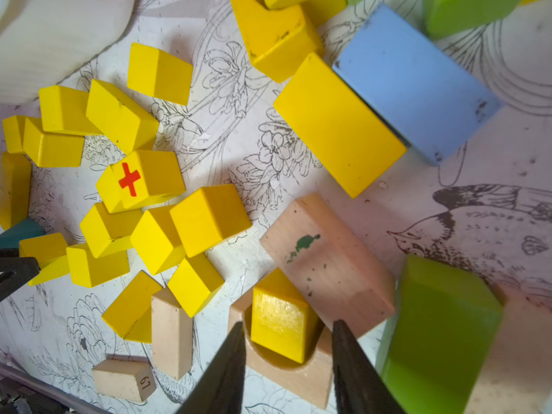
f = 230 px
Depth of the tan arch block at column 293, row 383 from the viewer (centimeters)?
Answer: It's about 11.8 centimeters away.
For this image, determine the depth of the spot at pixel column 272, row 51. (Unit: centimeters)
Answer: 10.0 centimeters.
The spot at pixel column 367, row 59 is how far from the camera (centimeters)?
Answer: Close to 9.5 centimeters.
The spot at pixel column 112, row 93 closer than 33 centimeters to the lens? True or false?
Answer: true
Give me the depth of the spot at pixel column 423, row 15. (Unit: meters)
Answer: It's 0.094 meters away.
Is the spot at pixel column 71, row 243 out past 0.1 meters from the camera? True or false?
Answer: true
